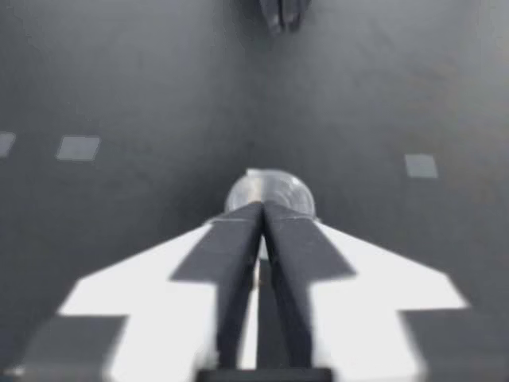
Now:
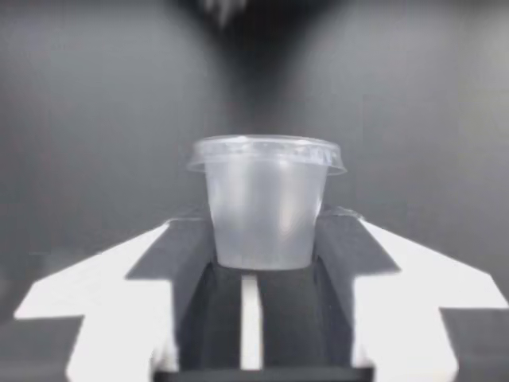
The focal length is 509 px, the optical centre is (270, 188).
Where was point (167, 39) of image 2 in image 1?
out of view
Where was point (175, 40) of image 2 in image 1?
out of view
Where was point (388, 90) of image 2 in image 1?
out of view
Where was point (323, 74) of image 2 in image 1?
out of view
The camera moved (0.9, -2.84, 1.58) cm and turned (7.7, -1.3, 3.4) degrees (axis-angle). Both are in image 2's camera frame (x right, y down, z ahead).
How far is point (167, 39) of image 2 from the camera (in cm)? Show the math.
Match in image 1: out of view, so can't triangulate
Estimated depth ≈ 32.1 cm
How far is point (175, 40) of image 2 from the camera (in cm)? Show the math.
Match in image 1: out of view, so can't triangulate
Estimated depth ≈ 32.1 cm
